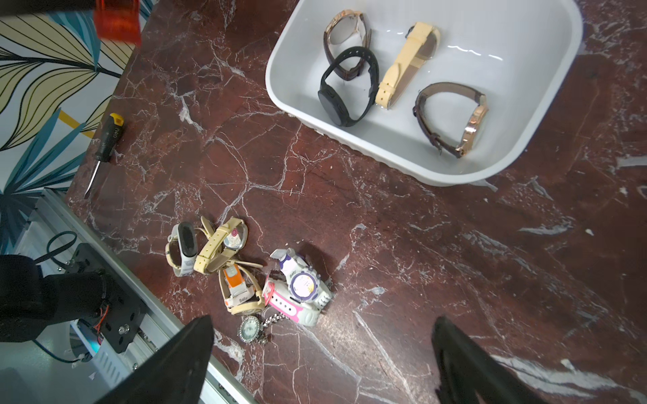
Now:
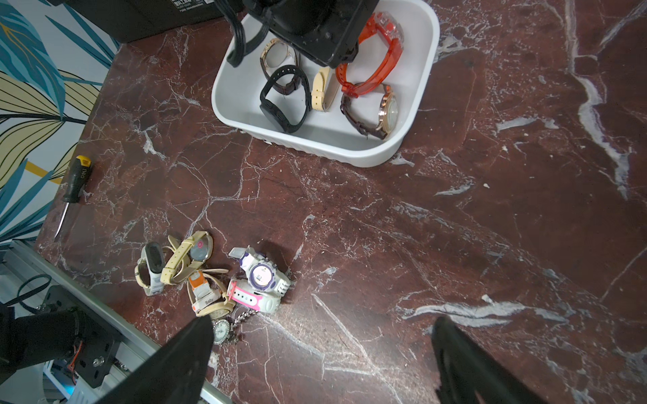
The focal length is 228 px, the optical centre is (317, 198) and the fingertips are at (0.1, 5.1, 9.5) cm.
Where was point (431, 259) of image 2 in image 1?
[503, 303]
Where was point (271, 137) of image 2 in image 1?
[324, 130]
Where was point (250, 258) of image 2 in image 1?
[292, 263]
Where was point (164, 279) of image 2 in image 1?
[198, 268]
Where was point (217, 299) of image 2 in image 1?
[250, 297]
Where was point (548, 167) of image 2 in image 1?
out of view
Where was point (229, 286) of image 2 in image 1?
[266, 287]
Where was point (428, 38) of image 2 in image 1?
[560, 42]
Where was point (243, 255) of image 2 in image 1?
[284, 257]
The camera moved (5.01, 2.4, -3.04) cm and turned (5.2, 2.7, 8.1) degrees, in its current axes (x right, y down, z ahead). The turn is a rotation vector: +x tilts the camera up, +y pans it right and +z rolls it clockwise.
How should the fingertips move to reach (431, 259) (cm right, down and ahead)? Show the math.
Same point in image 1: (503, 303)
Lens distortion: small
Without the rotation = (503, 303) rotated by (-5.2, -2.7, -8.1) degrees = (507, 297)
Shift in x = 507 - 431 = 76 px
Pixels from centre = 507 - 317 = 190 px
Depth = (focal length * move right - pixels from centre * move ahead) / shift = (228 * 5.01 - 190 * (-3.04)) / 76 = (1142.28 - (-577.6)) / 76 = 1719.88 / 76 = 22.6 cm
Right of the camera ≈ 11.3 cm
Down from the camera ≈ 5.6 cm
From the fingertips = (right, down, depth) - fingertips = (11.3, 5.6, 22.6) - (0.1, 5.1, 9.5) = (11.2, 0.5, 13.1) cm
Between the fingers? no
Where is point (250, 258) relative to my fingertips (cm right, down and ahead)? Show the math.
Same point in image 1: (292, 263)
Lens distortion: small
Without the rotation = (292, 263) rotated by (-5.2, -2.7, -8.1) degrees = (291, 290)
Shift in x = 291 - 250 = 41 px
Pixels from centre = 291 - 317 = -26 px
Depth = (focal length * move right - pixels from centre * move ahead) / shift = (228 * 5.01 - (-26) * (-3.04)) / 41 = (1142.28 - 79.04) / 41 = 1063.24 / 41 = 25.9 cm
Right of the camera ≈ -7.6 cm
Down from the camera ≈ 6.3 cm
From the fingertips = (right, down, depth) - fingertips = (-7.6, 6.3, 25.9) - (0.1, 5.1, 9.5) = (-7.7, 1.2, 16.4) cm
Between the fingers? no
